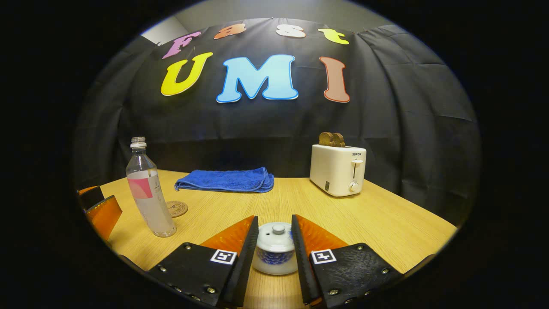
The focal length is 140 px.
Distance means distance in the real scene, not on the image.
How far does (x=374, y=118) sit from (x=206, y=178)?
84.2 centimetres

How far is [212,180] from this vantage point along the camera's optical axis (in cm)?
46.1

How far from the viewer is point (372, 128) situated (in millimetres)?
553

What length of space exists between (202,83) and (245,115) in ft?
1.079

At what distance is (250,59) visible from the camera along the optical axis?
20.83 inches

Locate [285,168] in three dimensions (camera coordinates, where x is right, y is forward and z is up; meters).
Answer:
(0.045, 0.601, -0.054)

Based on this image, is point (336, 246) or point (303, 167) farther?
point (303, 167)

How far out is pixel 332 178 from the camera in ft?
1.239

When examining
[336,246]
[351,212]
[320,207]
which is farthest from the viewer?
[320,207]

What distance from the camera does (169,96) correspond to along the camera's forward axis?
0.507 metres

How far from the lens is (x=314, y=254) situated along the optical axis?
63mm

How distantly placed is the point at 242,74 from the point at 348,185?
2.250ft

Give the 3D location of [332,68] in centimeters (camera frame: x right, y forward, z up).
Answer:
(30.8, 53.8, 54.8)

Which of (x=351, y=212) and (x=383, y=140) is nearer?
(x=351, y=212)

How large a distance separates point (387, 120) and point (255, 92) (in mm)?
669

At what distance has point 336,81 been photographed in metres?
0.548

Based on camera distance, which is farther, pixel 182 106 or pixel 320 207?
pixel 182 106

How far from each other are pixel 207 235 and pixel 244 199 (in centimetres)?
18.6

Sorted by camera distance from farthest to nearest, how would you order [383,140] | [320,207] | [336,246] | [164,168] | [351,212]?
[164,168]
[383,140]
[320,207]
[351,212]
[336,246]

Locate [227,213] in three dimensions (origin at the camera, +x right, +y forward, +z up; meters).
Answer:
(-0.113, 0.291, -0.149)

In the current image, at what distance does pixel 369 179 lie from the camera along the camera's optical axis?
22.55 inches

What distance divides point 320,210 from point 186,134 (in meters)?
0.669

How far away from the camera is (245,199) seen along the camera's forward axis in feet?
1.222
